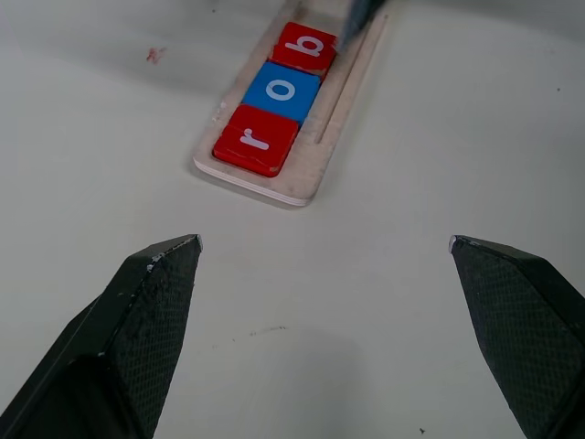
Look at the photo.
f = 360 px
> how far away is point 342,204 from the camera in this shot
~16.1 centimetres
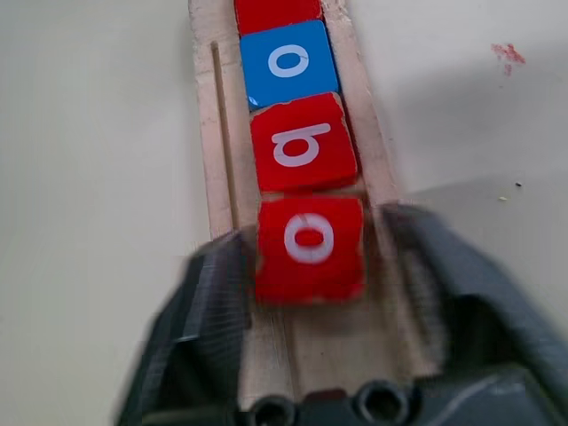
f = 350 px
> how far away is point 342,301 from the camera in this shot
~9.9 centimetres
